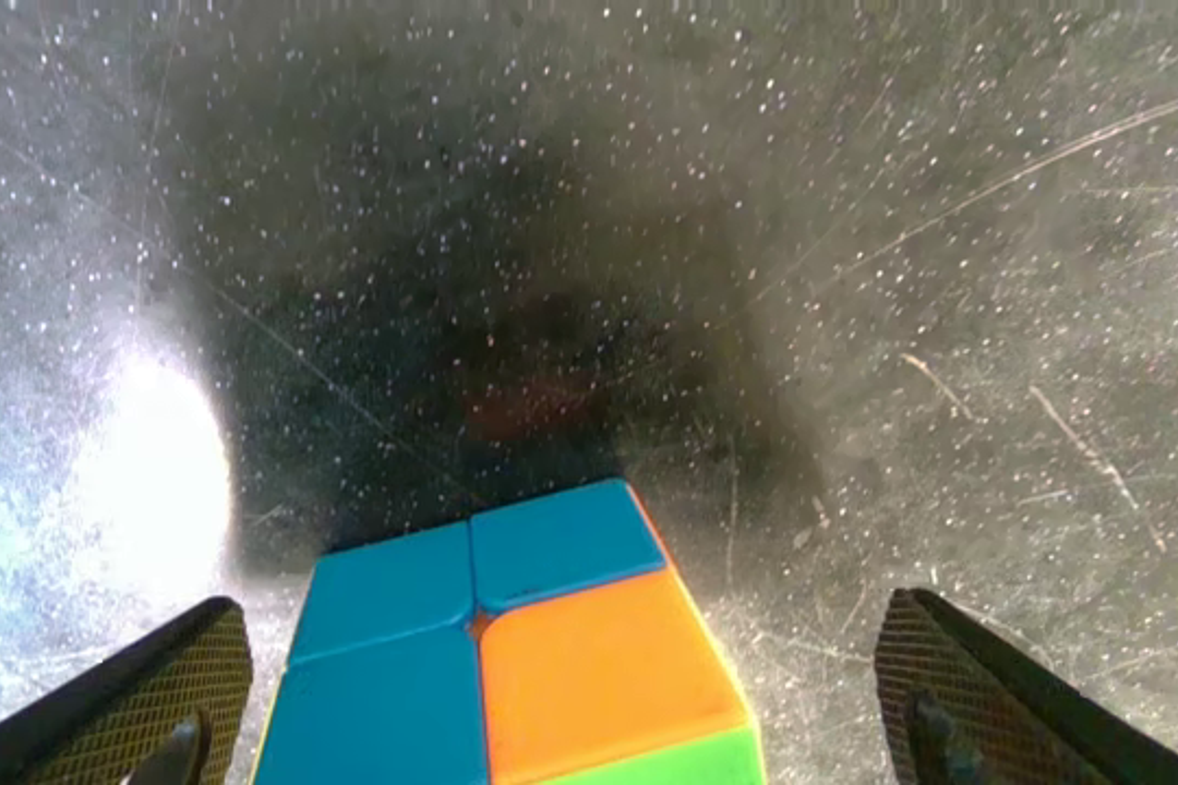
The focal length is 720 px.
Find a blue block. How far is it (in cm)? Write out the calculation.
Location: (561, 544)
Opposite edges: (473, 568), (643, 520)
Size in the image = √((643 - 473)² + (568 - 520)²) = 177 px
Physical size ≈ 2.4 cm
Depth = focal length · physical size / size in the image = 720 · 2.4 / 177 = 9.8 cm
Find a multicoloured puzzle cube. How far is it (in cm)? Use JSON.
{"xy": [505, 661], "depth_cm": 7.9}
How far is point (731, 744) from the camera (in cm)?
6.4
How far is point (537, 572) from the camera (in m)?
0.092
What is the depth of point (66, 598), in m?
0.109
